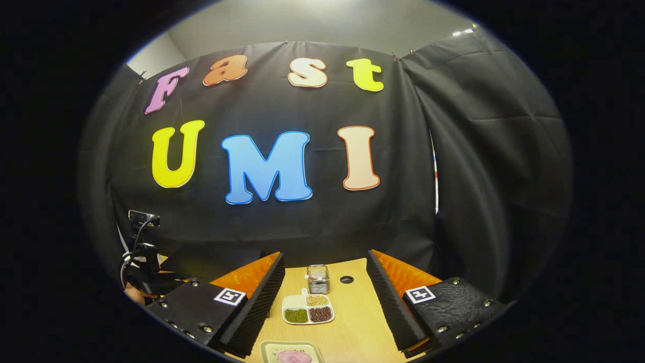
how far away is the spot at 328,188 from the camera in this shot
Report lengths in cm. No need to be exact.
72 cm
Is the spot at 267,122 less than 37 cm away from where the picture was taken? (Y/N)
N
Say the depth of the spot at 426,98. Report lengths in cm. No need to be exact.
73 cm
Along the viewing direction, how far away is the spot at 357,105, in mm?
739 mm
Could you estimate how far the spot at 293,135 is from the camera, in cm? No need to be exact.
68 cm
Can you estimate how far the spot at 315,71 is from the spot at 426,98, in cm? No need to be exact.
65 cm
